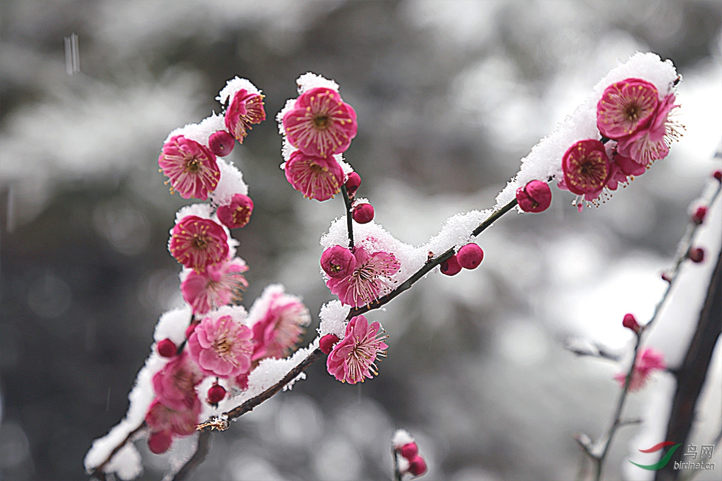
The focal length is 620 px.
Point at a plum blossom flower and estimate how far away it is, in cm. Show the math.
Pixel: (320, 122)
Edge pixels: (283, 119), (357, 126)
Size in pixels = √((357 - 283)² + (126 - 119)²) = 74 px
Real size ≈ 2.6 cm
Distance = focal length × real size / size in pixels = 620 × 2.6 / 74 = 21.8 cm
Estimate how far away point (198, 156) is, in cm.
25.7
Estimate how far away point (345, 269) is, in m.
0.23
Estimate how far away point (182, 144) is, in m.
0.26
